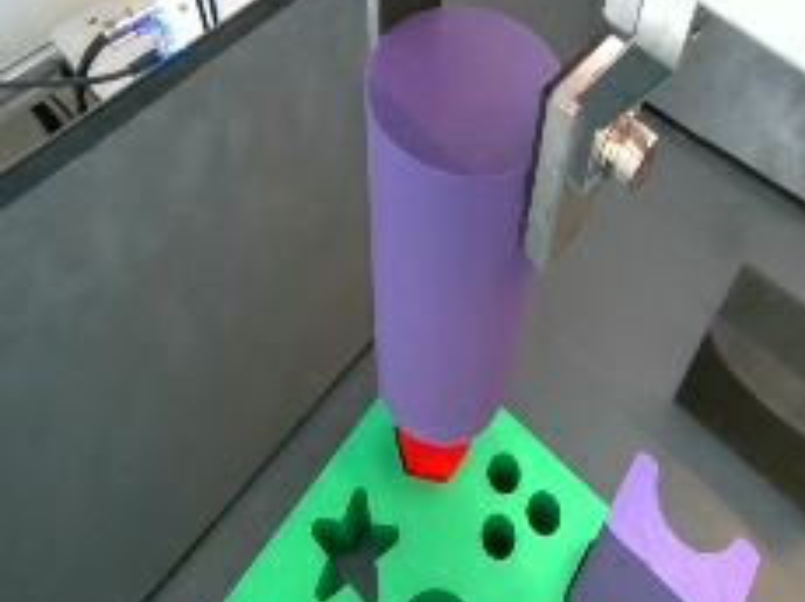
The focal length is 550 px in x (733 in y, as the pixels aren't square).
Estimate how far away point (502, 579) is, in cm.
33.2
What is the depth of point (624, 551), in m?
0.25
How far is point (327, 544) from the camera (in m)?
0.38
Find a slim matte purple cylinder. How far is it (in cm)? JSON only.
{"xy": [453, 92], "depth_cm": 13.6}
